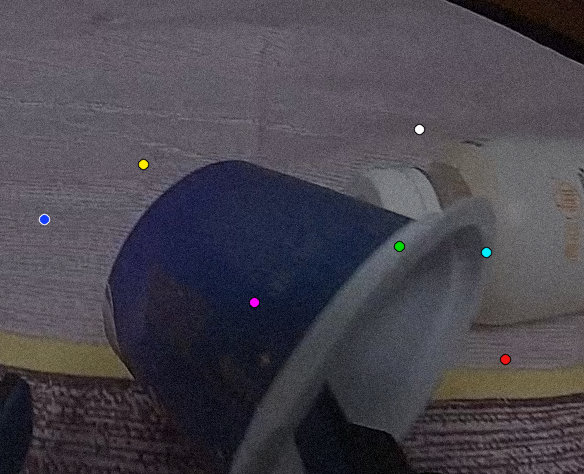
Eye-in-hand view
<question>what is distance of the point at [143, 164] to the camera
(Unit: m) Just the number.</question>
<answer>0.201</answer>
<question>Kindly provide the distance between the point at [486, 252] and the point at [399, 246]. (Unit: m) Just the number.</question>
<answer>0.048</answer>
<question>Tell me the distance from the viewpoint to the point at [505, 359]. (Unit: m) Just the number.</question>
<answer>0.180</answer>
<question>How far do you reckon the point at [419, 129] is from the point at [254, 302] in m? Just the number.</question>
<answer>0.179</answer>
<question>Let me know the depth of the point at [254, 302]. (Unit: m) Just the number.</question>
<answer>0.092</answer>
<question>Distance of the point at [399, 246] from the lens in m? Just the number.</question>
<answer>0.086</answer>
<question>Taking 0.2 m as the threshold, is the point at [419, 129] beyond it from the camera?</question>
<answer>yes</answer>
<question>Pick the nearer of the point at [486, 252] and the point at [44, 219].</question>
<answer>point at [486, 252]</answer>
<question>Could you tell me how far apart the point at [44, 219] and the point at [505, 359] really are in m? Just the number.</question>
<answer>0.165</answer>
